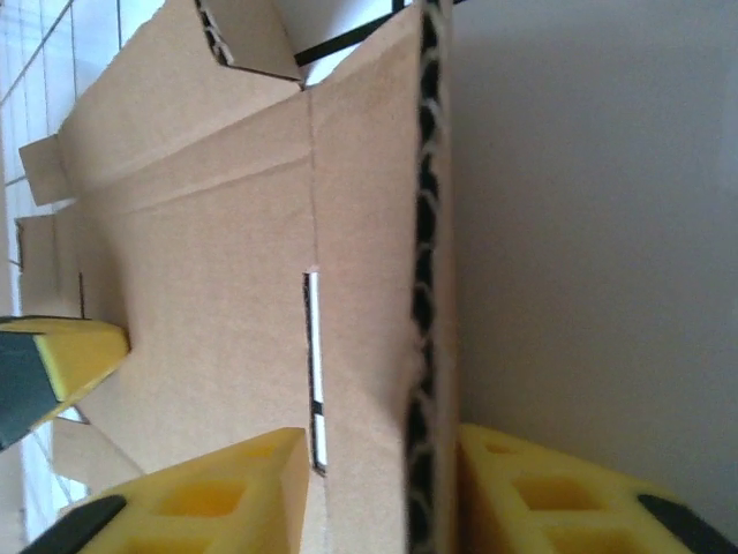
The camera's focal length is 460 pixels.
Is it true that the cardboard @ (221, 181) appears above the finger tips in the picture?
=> yes
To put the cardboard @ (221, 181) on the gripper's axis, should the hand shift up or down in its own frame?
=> up
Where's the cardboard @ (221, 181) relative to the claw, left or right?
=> left
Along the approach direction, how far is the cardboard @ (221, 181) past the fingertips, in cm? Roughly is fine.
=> about 9cm
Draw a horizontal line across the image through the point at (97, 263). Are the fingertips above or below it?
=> below
